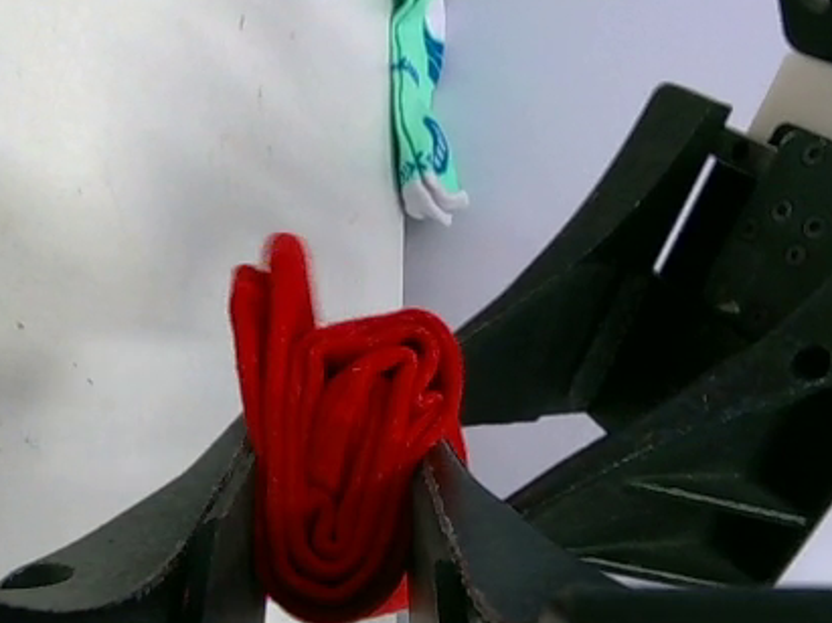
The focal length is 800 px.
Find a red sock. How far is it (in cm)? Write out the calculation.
Pixel: (347, 401)
Edge pixels: (249, 435), (458, 415)
Size in pixels = sqrt((458 - 249)^2 + (435 - 415)^2) = 210 px
Real size ≈ 3.4 cm
Depth = focal length * real size / size in pixels = 800 * 3.4 / 210 = 13.0 cm
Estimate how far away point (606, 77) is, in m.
0.668
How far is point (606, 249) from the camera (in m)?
0.209
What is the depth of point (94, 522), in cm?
29.2
